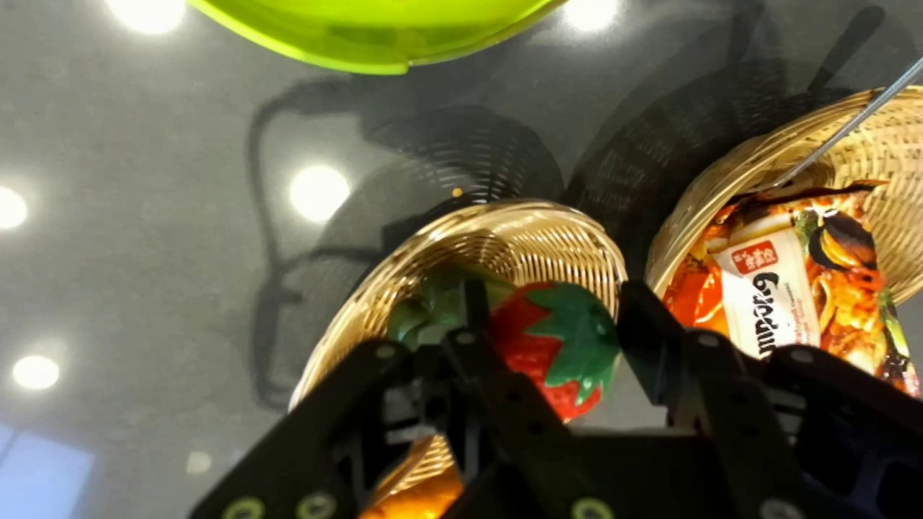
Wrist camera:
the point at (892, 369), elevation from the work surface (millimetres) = 96
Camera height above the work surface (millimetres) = 267
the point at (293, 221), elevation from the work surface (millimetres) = 0
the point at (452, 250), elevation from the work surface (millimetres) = 23
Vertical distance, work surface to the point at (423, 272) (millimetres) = 30
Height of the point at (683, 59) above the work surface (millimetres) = 0
